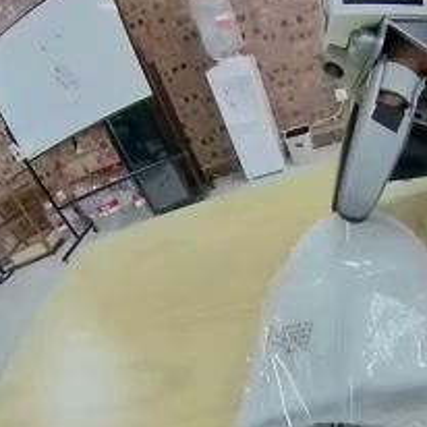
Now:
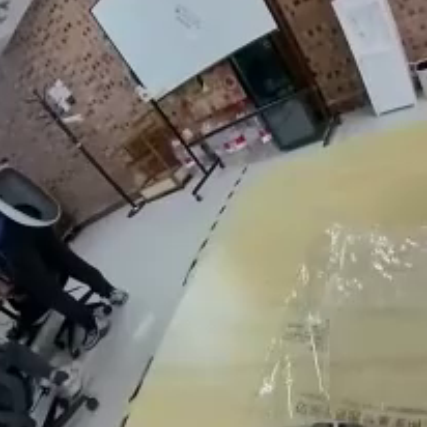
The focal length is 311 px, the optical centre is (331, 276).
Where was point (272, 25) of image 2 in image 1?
[148, 92]
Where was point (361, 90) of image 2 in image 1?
[233, 156]
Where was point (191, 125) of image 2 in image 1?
[64, 187]
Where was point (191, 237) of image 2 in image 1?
[61, 307]
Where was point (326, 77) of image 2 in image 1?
[200, 143]
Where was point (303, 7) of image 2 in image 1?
[181, 74]
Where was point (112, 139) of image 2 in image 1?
out of view
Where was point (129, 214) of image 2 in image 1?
out of view
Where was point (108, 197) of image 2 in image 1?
out of view
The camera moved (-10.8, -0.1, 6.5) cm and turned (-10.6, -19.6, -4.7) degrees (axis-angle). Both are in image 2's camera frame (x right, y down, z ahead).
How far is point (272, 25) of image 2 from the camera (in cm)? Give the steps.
In image 1: (148, 92)
Lens distortion: too large to triangulate
Depth by eye ≈ 155.9 cm
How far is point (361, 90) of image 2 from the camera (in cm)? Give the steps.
In image 1: (233, 156)
Lens distortion: too large to triangulate
Depth by eye ≈ 222.6 cm
